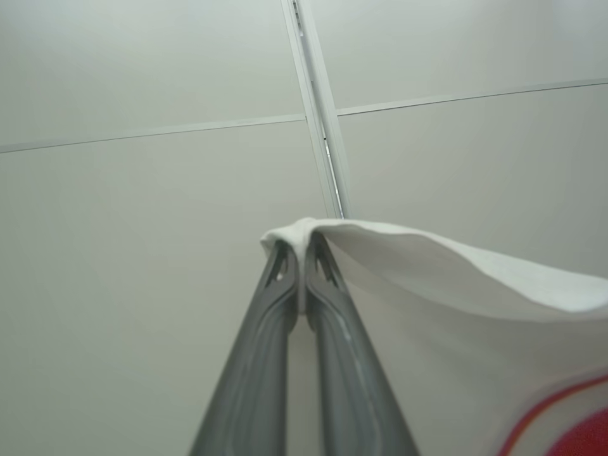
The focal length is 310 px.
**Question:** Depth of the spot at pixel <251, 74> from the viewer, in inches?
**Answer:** About 24.8in.

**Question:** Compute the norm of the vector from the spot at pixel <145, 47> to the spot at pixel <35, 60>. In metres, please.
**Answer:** It's about 0.215m.

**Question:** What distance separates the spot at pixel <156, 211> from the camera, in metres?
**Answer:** The depth is 0.538m.

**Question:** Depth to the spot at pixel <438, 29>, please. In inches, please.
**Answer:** Its depth is about 26.8in.

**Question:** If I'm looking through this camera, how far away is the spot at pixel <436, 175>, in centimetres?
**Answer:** Estimated at 59.4cm.

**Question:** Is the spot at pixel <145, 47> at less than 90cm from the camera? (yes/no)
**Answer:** Yes

